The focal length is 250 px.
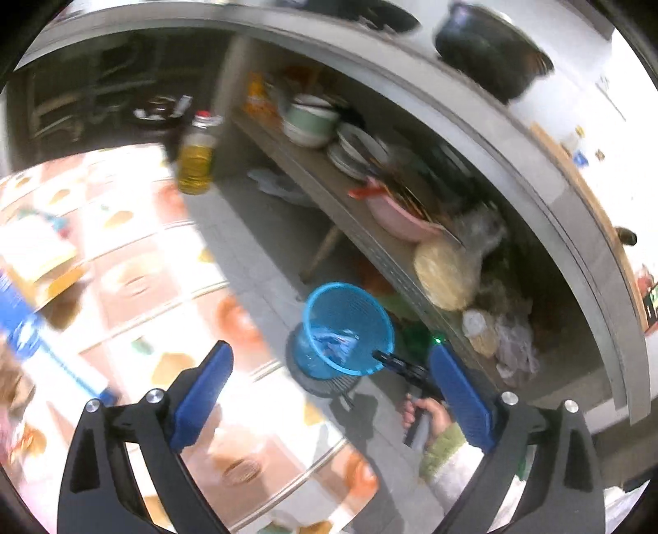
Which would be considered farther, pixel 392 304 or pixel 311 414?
pixel 392 304

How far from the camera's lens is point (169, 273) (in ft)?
0.729

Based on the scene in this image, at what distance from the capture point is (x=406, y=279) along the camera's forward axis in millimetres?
572

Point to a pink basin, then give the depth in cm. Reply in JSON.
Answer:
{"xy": [395, 218], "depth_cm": 56.9}

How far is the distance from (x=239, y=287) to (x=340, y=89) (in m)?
0.951

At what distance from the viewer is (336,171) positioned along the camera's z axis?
0.704 metres

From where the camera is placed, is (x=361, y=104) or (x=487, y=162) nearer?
(x=487, y=162)

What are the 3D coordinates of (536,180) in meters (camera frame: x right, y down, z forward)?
(0.297, -0.138, 0.250)

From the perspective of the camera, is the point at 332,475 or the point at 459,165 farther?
the point at 459,165

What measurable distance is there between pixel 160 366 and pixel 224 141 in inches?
37.17

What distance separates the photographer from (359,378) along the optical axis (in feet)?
2.540

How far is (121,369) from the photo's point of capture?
151 millimetres

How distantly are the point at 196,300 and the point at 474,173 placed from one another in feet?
2.649

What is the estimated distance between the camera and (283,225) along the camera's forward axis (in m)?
1.010

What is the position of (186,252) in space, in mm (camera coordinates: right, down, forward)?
(-156, -27, 245)

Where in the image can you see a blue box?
(25,321)

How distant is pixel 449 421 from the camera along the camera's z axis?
13.27 inches

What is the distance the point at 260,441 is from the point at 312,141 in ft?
2.477

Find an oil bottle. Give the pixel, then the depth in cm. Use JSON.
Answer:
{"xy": [195, 160], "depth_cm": 79.8}

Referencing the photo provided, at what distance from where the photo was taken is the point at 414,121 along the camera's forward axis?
735 mm
